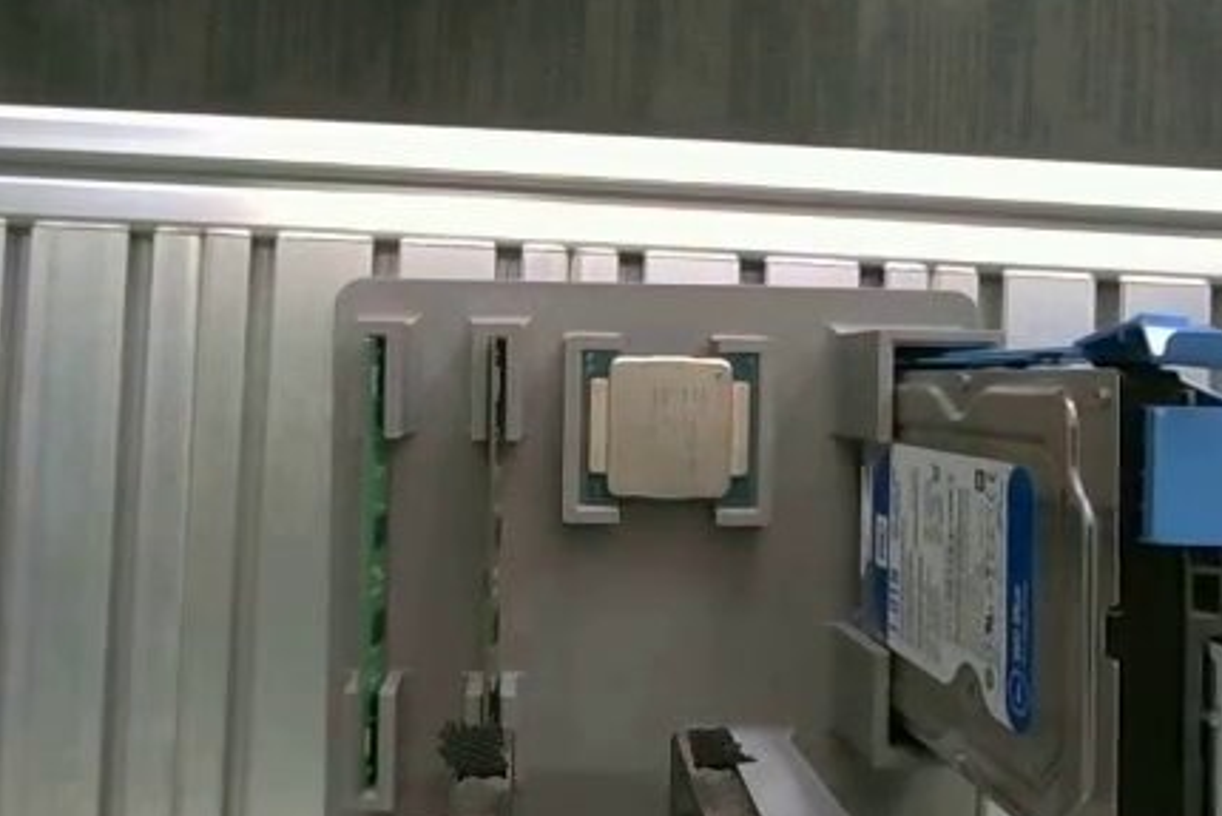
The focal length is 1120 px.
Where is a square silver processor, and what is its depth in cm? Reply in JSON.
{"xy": [669, 422], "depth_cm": 34.3}
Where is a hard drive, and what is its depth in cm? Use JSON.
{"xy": [1055, 641], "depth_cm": 23.0}
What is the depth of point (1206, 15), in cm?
124.8
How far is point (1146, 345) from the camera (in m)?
0.213
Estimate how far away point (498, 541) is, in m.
0.352
